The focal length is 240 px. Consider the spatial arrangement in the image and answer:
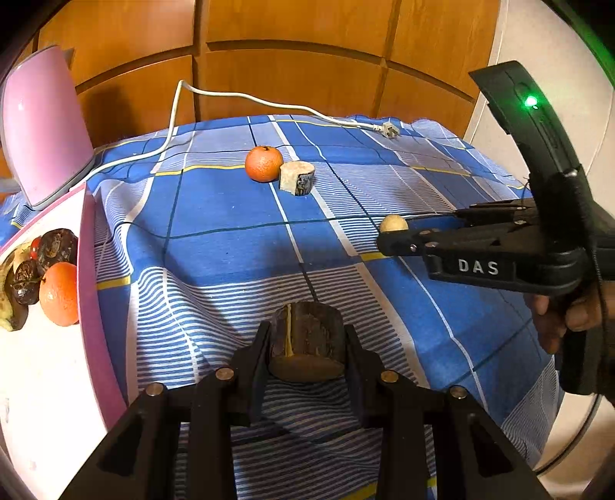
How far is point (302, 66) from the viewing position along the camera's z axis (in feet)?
1.078

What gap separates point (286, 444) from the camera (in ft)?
0.268

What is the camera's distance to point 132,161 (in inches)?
9.12

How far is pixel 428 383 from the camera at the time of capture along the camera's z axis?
0.351 ft

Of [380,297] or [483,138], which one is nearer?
[380,297]

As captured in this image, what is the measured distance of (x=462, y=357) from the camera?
0.387ft

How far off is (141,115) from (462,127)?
850mm

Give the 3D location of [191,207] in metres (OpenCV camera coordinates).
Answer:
(-0.098, -0.051, 0.180)

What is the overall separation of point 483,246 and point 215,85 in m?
0.466

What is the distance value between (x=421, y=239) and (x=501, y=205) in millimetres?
90

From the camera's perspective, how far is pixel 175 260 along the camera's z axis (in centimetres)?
14.2

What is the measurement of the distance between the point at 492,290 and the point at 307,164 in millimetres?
209

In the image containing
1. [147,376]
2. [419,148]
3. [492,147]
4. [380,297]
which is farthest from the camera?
[492,147]

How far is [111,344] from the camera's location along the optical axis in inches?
3.77

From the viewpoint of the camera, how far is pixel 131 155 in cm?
24.4

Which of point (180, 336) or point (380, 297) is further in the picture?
point (380, 297)

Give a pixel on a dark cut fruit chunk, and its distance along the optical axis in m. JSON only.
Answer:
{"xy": [308, 346], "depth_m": 0.086}

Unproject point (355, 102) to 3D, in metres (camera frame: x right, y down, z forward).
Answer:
(0.108, -0.360, 0.416)
